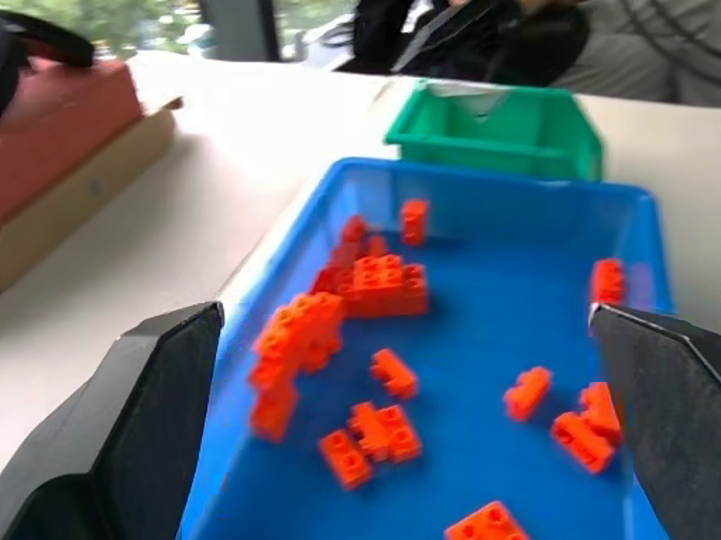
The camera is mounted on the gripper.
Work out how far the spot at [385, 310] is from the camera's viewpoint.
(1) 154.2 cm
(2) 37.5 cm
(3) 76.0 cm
(2) 37.5 cm

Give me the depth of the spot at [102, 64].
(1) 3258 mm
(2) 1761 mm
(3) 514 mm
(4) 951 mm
(3) 514 mm

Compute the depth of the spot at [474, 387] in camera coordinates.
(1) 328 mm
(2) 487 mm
(1) 328 mm

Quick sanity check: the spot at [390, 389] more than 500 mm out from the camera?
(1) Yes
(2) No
(2) No

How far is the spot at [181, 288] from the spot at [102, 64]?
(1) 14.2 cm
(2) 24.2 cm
(2) 24.2 cm

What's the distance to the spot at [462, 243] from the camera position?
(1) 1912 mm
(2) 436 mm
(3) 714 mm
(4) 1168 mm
(2) 436 mm

